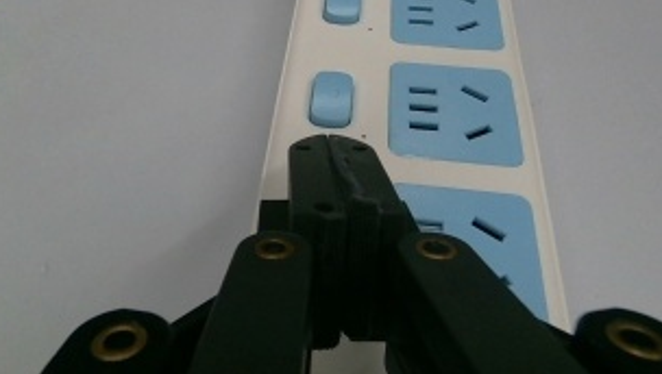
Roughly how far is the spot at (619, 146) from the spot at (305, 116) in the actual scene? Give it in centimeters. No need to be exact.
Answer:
11 cm.
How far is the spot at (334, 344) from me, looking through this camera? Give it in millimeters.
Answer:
82 mm.
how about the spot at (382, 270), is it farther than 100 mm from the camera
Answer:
No.
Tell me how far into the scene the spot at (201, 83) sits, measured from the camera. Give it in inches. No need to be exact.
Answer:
7 in.
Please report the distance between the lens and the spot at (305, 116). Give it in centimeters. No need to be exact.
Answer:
13 cm.
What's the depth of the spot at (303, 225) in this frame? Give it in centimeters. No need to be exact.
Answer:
8 cm.
